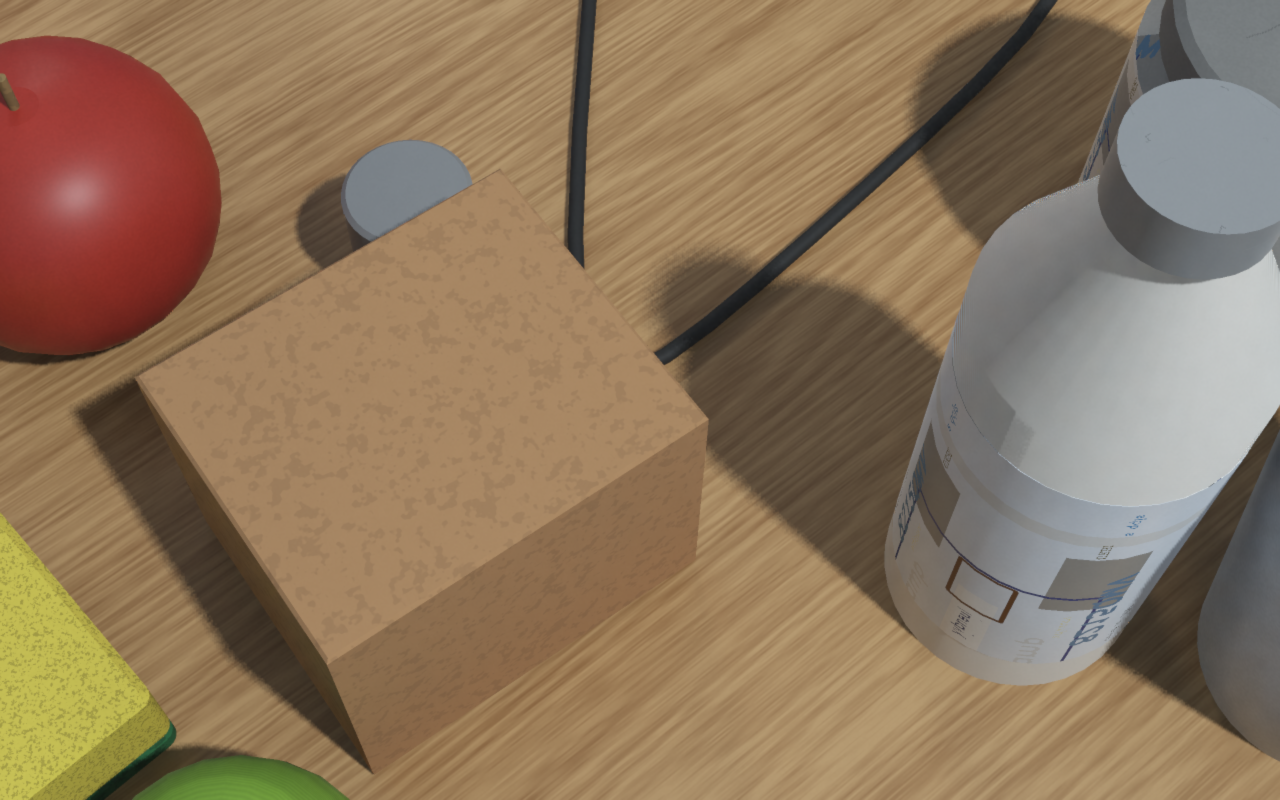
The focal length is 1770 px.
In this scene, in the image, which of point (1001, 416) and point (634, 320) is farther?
point (634, 320)

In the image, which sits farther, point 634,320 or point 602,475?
point 634,320

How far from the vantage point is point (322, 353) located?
36.5 centimetres

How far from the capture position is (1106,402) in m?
0.30

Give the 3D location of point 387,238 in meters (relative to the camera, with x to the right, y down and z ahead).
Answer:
(-0.054, -0.034, 0.379)

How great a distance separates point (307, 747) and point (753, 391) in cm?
13.9

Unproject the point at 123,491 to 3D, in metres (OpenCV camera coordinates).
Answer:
(-0.126, 0.022, 0.432)

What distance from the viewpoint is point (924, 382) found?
1.470 feet

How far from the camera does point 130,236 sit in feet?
1.32

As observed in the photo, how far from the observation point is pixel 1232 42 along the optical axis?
370 millimetres

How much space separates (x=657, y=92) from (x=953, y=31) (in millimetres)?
87

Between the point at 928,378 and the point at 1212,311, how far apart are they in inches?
6.25

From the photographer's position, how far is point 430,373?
36.3 centimetres

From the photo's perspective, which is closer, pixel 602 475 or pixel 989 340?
pixel 989 340

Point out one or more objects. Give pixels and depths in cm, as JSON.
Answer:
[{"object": "bottle", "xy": [1096, 391], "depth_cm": 30.3}]

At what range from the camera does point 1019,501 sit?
0.34 metres

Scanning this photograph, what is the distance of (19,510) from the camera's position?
0.43 meters

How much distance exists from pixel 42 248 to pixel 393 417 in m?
0.10
